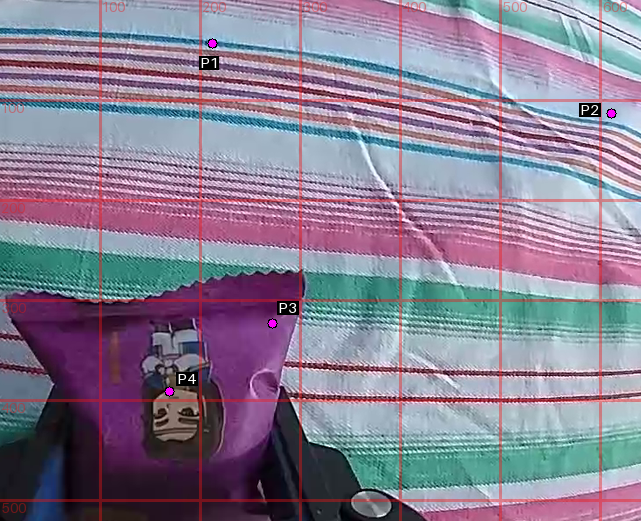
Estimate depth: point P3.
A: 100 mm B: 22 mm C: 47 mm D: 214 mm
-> A
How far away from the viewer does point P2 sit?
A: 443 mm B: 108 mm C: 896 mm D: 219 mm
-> D
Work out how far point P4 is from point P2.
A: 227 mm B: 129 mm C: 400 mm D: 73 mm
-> A
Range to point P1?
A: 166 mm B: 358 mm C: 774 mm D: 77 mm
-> A
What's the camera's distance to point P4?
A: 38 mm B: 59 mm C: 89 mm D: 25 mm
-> C
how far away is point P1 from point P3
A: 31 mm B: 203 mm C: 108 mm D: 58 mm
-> C
